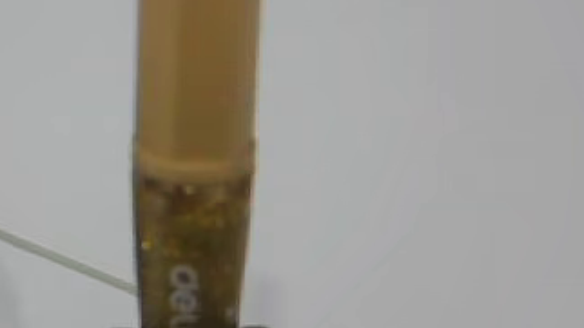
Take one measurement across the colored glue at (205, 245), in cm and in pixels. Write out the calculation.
Physical size ≈ 1.3 cm
Edge pixels: (137, 244), (248, 247)
Size in the image = √((248 − 137)² + (247 − 244)²) = 111 px
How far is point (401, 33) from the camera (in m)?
0.498
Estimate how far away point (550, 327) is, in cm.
34.7
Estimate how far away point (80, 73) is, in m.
0.462
